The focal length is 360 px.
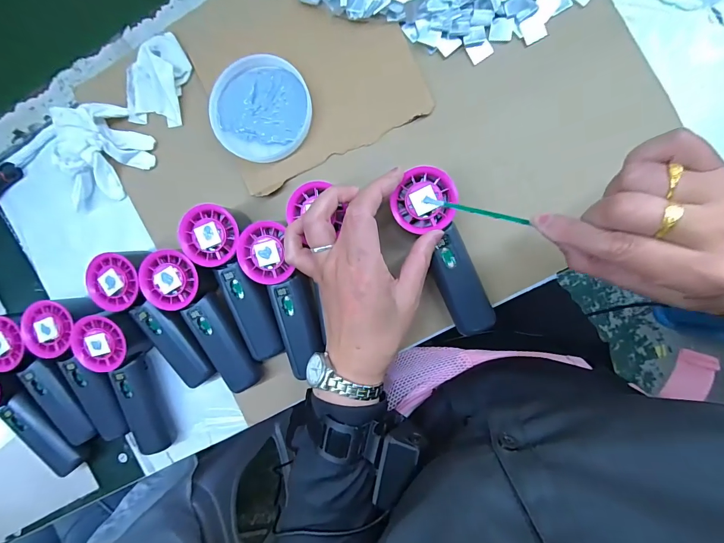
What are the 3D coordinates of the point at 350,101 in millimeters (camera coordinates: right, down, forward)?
(-12, -174, 369)

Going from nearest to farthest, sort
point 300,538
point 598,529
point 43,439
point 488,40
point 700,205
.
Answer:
point 598,529, point 700,205, point 300,538, point 488,40, point 43,439

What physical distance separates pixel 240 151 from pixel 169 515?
650mm

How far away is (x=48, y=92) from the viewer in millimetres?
408

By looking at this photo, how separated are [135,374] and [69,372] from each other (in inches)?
2.49

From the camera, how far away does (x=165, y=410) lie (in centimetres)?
39.6

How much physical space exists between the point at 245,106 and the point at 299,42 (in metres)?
0.087

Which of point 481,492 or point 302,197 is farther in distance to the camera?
point 302,197

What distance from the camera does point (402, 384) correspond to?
0.390 m

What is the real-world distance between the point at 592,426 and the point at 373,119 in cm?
31.4

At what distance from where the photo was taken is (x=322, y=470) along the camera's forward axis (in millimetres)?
292

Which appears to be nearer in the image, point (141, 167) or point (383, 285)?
point (383, 285)

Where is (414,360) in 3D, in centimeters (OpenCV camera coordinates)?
(5.9, 10.0, 40.8)

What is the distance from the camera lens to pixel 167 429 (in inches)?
15.49

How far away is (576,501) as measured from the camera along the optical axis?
0.175m

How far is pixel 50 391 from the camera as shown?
0.382m

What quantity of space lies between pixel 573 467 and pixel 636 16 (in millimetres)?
390

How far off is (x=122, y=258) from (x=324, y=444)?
0.839 feet

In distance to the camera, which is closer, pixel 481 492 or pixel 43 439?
pixel 481 492

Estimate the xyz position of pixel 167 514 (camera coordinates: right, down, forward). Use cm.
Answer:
(-34.1, 42.5, 63.4)

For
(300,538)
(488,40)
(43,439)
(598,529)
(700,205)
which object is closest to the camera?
(598,529)

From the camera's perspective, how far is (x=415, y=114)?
1.159ft

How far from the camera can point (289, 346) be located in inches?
13.87
